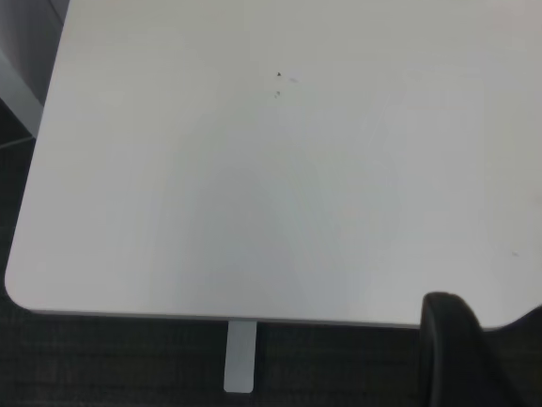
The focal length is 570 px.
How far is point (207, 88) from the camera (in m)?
0.56
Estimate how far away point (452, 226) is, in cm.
49.8
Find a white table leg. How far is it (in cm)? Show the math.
Pixel: (240, 367)
Edge pixels: (225, 356), (253, 357)
Apparent size = sqrt((253 - 225)**2 + (357 - 356)**2) = 28 px
Physical size ~ 6.3 cm
Distance from the camera = focal length * physical size / apparent size = 570 * 6.3 / 28 = 128.2 cm
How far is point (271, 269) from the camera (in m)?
0.48
